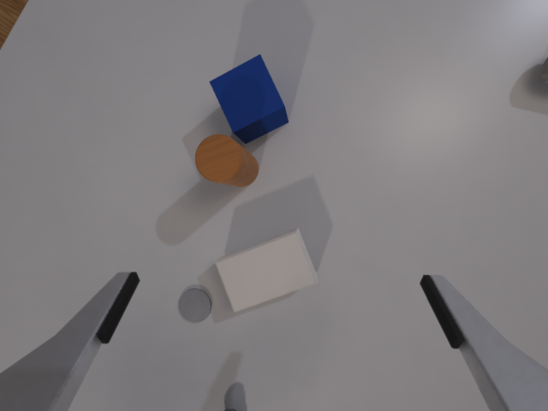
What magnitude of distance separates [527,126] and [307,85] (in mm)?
146

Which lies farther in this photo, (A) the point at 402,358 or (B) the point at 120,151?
(B) the point at 120,151

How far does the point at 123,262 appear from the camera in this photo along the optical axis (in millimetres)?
218

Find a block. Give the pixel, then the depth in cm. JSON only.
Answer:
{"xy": [266, 270], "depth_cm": 18.2}

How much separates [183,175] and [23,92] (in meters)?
0.150

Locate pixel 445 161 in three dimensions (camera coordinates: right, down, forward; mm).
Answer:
(116, -30, 189)

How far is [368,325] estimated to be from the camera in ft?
0.647

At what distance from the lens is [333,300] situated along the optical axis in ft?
0.656

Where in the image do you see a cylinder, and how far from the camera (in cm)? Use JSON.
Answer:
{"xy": [225, 161], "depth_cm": 15.1}

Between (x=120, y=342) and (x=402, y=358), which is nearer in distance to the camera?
(x=402, y=358)

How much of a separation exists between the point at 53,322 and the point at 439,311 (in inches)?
10.83

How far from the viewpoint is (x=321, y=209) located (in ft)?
0.655

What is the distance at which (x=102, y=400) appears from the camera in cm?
22.3

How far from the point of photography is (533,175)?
0.183 metres

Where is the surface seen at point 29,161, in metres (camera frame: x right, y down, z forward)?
(-0.197, -0.035, 0.226)

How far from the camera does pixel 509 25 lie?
18.3cm

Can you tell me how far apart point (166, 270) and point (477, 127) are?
0.790 feet

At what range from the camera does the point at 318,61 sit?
7.79 inches

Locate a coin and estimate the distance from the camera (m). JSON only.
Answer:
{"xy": [194, 305], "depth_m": 0.210}

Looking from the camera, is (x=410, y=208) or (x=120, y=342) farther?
(x=120, y=342)
